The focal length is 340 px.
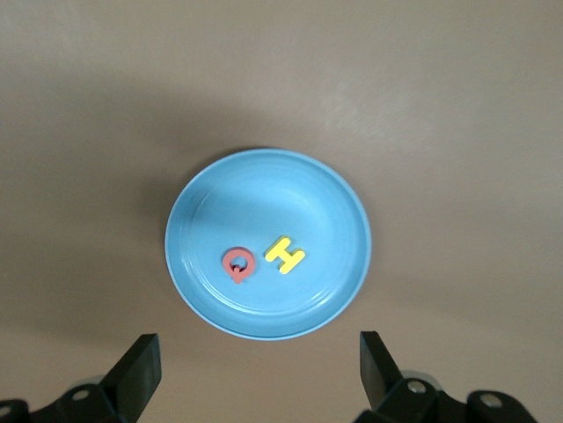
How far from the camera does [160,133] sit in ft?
1.050

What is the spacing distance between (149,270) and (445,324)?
0.332 meters

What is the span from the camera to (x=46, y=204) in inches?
13.23

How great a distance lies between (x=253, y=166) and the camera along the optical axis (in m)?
0.319

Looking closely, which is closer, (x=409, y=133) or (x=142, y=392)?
(x=142, y=392)

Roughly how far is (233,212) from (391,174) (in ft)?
0.523

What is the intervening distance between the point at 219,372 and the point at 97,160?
0.267m

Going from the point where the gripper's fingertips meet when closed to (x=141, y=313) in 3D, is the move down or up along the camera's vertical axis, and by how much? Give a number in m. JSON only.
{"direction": "down", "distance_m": 0.050}

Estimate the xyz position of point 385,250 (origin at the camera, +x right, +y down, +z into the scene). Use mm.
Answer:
(107, 40, 356)

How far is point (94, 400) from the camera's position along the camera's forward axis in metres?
0.100

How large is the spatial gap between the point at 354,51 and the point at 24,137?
1.043 ft

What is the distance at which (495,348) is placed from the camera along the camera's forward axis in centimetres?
39.2

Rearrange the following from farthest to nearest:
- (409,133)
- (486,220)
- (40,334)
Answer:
(40,334) > (486,220) > (409,133)

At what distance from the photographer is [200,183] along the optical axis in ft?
1.029

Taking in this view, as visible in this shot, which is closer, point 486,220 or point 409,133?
point 409,133

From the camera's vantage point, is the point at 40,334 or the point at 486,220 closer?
the point at 486,220

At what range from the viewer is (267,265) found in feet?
1.149

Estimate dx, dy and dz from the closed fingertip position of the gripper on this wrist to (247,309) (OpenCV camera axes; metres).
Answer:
(-0.027, 0.043, 0.196)

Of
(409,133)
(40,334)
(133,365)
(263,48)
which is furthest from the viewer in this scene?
(40,334)

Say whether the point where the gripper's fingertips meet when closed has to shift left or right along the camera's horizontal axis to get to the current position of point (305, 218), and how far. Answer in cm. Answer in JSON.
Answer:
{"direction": "right", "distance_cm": 3.3}

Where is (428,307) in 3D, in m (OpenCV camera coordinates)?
(0.161, 0.105, 0.376)

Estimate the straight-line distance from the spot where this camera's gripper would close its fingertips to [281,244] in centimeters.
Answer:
18.0

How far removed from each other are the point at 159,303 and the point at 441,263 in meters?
0.306

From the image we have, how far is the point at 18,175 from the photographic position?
32.8 cm

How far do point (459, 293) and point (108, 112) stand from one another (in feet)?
1.324

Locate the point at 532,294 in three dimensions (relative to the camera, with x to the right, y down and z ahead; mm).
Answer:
(277, 91, 374)

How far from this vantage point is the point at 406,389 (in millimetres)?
103
